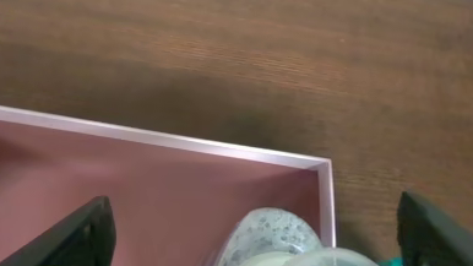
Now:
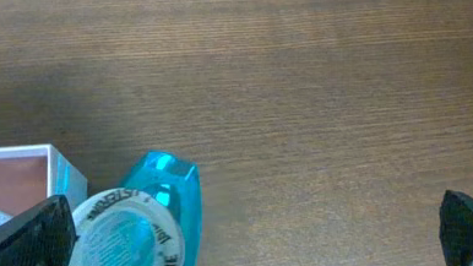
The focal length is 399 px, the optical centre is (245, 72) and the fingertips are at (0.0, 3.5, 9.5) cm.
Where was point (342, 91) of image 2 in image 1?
out of view
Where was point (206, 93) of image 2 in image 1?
[382, 142]
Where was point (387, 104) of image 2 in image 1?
out of view
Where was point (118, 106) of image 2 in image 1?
[301, 136]
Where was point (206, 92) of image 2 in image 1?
[382, 141]
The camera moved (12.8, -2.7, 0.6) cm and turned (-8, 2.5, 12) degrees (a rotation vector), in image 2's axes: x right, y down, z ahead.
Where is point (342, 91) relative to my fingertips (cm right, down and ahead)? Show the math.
Match in image 1: out of view, so can't triangulate
Depth by eye ≈ 33.3 cm
Right of the camera = (x - centre x) · depth / focal length = (342 - 245) · 33.3 / 399 = 8.1 cm
Down from the camera = (y - centre y) · depth / focal length = (91 - 72) · 33.3 / 399 = 1.6 cm
Offset = (right, down, depth) - fingertips = (8.1, 1.6, 33.3) - (0.0, 3.5, 9.5) = (8.1, -1.9, 23.8) cm
Between the fingers? no
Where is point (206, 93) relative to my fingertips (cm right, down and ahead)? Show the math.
Match in image 1: (382, 142)
Lens distortion: small
Corrected for the turn = (382, 142) rotated by (8, -2.5, -12) degrees = (367, 58)
Parallax in x = 367 - 206 = 161 px
Pixels from centre = 367 - 245 = 122 px
Depth = (focal length · move right - pixels from centre · move ahead) / parallax = (399 · 12.8 - 122 · 0.6) / 161 = (5107.2 - 73.2) / 161 = 5034 / 161 = 31.3 cm
Right of the camera = (x - centre x) · depth / focal length = (206 - 245) · 31.3 / 399 = -3.1 cm
Down from the camera = (y - centre y) · depth / focal length = (93 - 72) · 31.3 / 399 = 1.6 cm
Offset = (right, down, depth) - fingertips = (-3.1, 1.6, 31.3) - (0.0, 3.5, 9.5) = (-3.1, -1.9, 21.8) cm
Between the fingers? no
